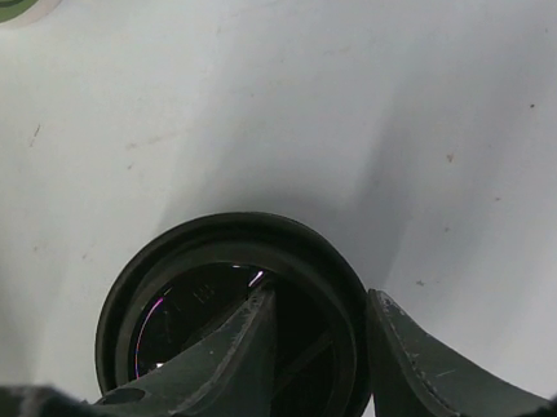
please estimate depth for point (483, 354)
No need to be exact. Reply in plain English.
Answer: The estimated depth of point (483, 354) from the camera is 19 cm.
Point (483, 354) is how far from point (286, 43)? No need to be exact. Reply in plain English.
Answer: A straight line from point (286, 43) to point (483, 354) would be 14 cm long.
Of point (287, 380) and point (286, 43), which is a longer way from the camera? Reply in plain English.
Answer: Measured from the camera, the farther of point (287, 380) and point (286, 43) is point (286, 43).
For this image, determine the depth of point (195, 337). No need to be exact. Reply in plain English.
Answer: Relative to the camera, point (195, 337) sits at a depth of 16 cm.
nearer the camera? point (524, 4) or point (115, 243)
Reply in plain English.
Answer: Comparing point (524, 4) and point (115, 243), the smaller distance from the camera belongs to point (524, 4).
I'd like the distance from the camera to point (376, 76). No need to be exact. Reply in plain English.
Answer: The z-distance from the camera to point (376, 76) is 19 cm.
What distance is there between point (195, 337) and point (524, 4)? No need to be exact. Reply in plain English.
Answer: Between point (195, 337) and point (524, 4), the distance is 16 cm.
